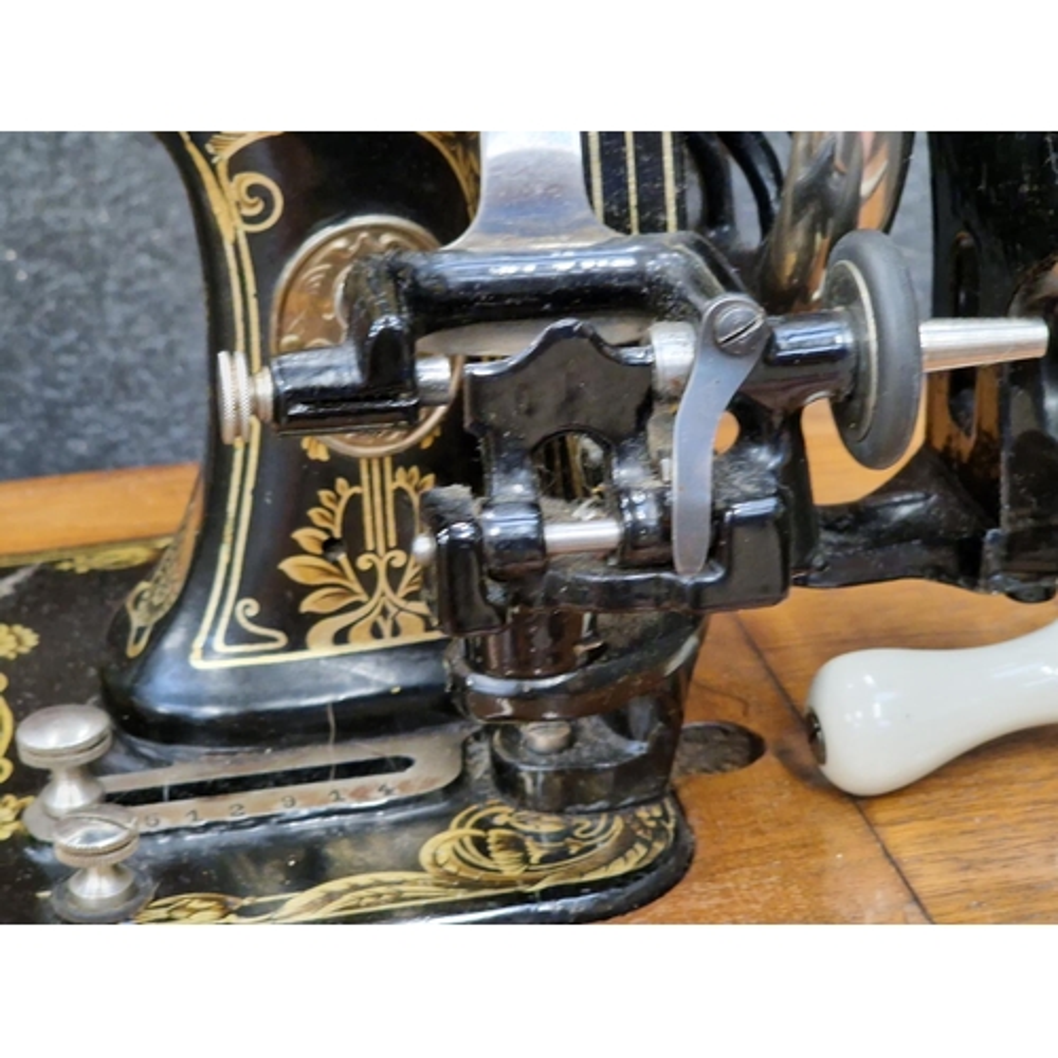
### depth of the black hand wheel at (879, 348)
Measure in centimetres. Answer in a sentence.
The distance from the camera to the black hand wheel at (879, 348) is 32.6 cm.

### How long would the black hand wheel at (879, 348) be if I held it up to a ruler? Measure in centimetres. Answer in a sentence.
The longest visible dimension of the black hand wheel at (879, 348) is 3.2 cm.

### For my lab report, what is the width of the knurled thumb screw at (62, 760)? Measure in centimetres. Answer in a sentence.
In reality, the knurled thumb screw at (62, 760) is 1.4 cm wide.

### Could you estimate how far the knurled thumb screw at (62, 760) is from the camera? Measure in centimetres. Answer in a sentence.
The camera depth at the knurled thumb screw at (62, 760) is 38.3 cm.

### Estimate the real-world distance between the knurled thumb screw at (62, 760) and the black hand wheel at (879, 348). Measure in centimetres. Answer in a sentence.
The distance of the knurled thumb screw at (62, 760) from the black hand wheel at (879, 348) is about 14.5 cm.

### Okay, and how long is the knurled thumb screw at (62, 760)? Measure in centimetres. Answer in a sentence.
In the real world, the longest dimension of the knurled thumb screw at (62, 760) is about 2.2 cm.

